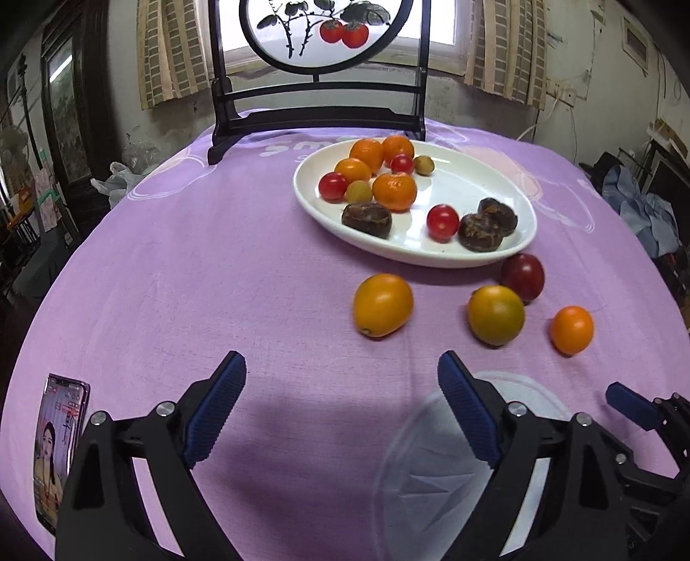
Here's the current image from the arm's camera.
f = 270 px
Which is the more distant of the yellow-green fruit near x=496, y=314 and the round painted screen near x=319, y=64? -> the round painted screen
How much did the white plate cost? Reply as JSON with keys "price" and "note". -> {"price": null, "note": "The photo can't show what the plate cost."}
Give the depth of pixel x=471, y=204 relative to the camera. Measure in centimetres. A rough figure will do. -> 27 centimeters
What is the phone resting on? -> The phone is on the purple tablecloth.
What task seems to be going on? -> The gripper seems to be moving fruit between the table and the plate.
